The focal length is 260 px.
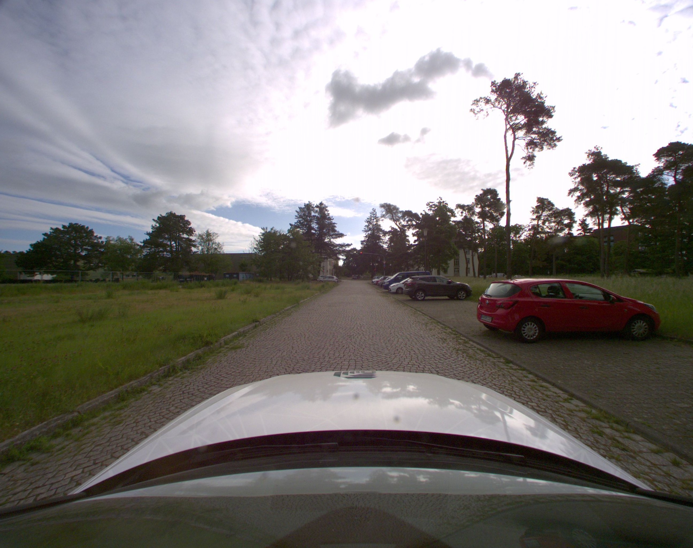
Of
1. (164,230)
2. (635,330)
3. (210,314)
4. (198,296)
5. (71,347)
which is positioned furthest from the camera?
(164,230)

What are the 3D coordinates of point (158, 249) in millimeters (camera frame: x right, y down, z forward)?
(-47733, -5631, 64213)

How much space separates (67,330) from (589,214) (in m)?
62.3

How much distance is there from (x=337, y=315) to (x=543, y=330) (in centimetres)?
634

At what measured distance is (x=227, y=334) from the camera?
674cm

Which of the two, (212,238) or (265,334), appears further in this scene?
(212,238)

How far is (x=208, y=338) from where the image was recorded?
595 centimetres

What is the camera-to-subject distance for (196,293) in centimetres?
2123

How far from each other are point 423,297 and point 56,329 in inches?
622

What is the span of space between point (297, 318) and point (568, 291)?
7898 millimetres

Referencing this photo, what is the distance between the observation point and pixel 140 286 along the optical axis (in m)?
24.6

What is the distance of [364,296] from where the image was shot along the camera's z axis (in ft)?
62.3

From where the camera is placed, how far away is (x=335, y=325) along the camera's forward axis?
25.5 ft

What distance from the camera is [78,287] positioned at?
24.5m

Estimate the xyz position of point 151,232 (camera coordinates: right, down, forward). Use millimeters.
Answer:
(-52532, -10251, 68128)

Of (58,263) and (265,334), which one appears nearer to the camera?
(265,334)

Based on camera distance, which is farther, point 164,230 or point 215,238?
point 215,238

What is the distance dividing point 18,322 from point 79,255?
87847 millimetres

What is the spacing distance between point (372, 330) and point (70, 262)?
10874 cm

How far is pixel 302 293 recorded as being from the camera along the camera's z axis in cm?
2119

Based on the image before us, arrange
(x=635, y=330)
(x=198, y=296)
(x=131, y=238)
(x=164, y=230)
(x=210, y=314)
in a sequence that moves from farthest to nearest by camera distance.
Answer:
(x=131, y=238) > (x=164, y=230) > (x=198, y=296) > (x=210, y=314) > (x=635, y=330)

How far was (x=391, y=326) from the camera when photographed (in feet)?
25.7

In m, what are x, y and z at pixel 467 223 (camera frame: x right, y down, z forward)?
(32.65, -13.66, 72.72)
